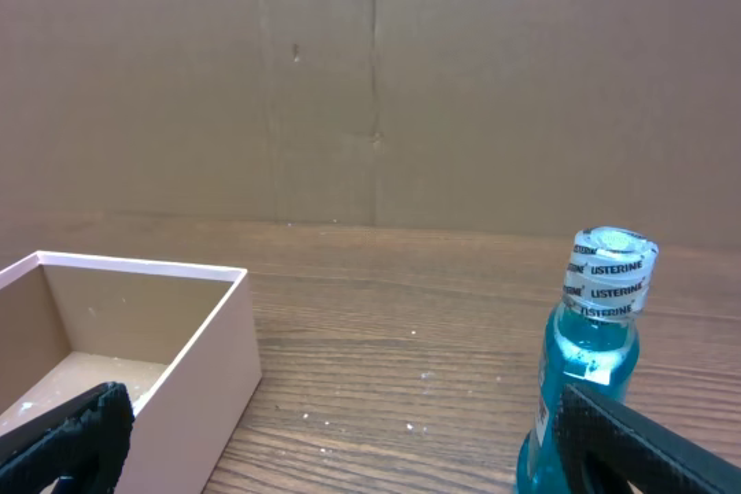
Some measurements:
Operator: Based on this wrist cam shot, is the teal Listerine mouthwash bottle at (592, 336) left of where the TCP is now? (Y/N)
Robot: N.
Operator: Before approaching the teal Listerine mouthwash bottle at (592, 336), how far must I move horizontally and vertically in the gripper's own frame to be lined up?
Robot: 10.7 centimeters right / 4.1 centimeters down.
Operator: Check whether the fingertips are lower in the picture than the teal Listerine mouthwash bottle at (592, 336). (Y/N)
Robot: Y.
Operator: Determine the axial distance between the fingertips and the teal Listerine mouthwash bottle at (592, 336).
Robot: 8.2 centimeters.
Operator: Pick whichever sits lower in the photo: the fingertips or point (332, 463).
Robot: Point (332, 463).
